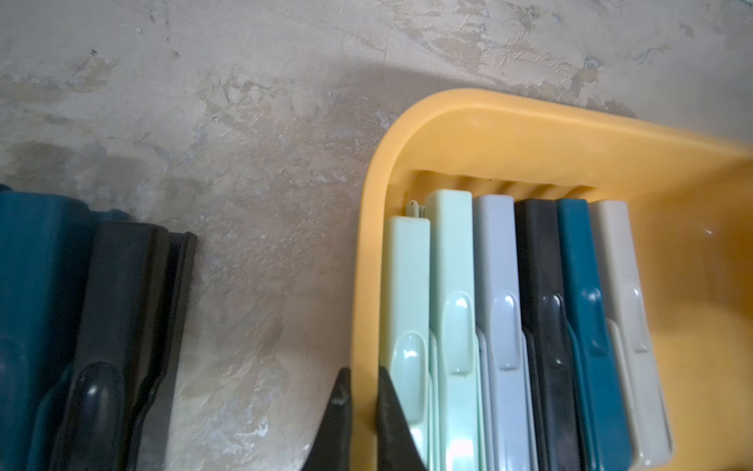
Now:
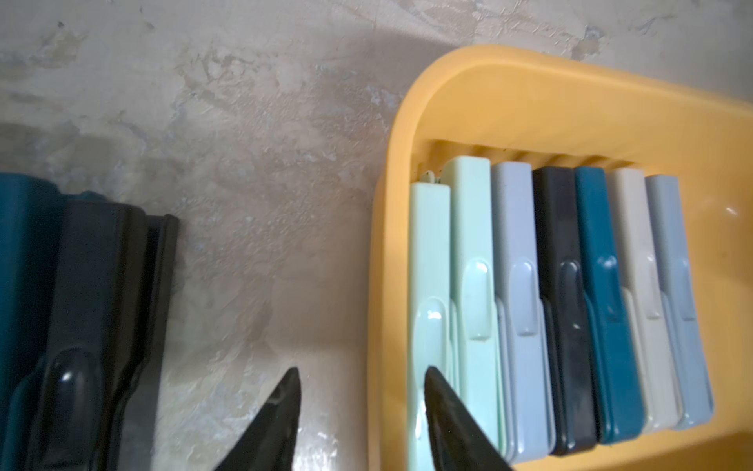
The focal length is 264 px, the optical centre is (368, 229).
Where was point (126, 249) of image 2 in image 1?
[151, 267]
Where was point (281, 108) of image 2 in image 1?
[296, 131]
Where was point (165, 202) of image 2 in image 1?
[184, 219]
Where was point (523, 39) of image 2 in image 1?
[525, 68]
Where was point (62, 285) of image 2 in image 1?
[90, 301]
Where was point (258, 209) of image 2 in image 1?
[272, 227]
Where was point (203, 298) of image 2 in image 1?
[217, 313]
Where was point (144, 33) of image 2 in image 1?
[170, 60]
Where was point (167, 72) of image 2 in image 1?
[190, 97]
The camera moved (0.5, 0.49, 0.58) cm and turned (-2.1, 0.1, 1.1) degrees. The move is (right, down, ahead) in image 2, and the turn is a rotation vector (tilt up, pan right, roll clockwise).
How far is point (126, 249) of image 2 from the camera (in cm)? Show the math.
In image 1: (151, 267)
Lens distortion: small
Without the rotation = (151, 267) rotated by (2.1, -0.1, -1.1) degrees = (152, 261)
Shift in x = 152 − 126 = 26 px
Pixels from centre = 152 − 368 = -216 px
Depth = (focal length × move right − pixels from centre × move ahead) ÷ shift = (264 × 0.5 − (-216) × 0.58) ÷ 26 = (132 − (-125.28)) ÷ 26 = 257.28 ÷ 26 = 9.9 cm
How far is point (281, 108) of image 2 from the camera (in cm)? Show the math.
In image 1: (296, 131)
Lens distortion: small
Without the rotation = (296, 131) rotated by (2.1, -0.1, -1.1) degrees = (292, 121)
Shift in y = 121 − 108 = 13 px
Pixels from centre = 121 − 229 = -108 px
Depth = (focal length × move down − pixels from centre × move ahead) ÷ shift = (264 × 0.49 − (-108) × 0.58) ÷ 13 = (129.36 − (-62.64)) ÷ 13 = 192 ÷ 13 = 14.8 cm
